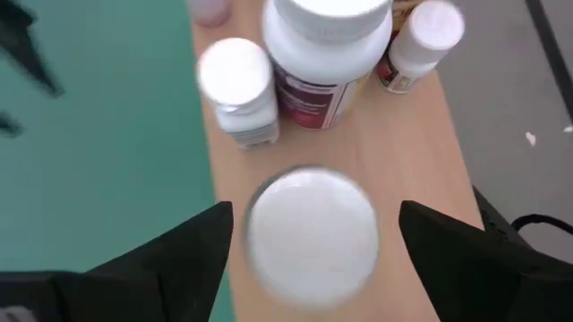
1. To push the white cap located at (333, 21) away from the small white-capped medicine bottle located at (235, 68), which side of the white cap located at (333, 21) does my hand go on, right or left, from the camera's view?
left
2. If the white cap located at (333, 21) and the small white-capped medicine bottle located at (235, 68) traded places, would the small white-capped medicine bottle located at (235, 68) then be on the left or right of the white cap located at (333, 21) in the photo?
right
